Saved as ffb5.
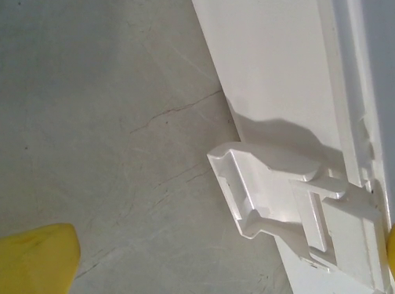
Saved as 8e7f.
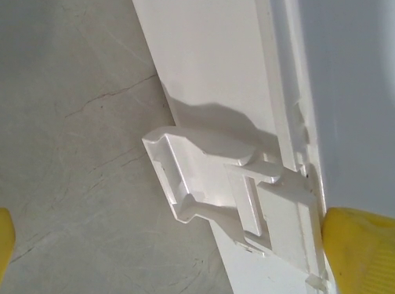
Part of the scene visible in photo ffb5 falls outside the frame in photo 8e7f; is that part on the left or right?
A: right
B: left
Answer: B: left
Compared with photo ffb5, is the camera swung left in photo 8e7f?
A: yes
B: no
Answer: B: no
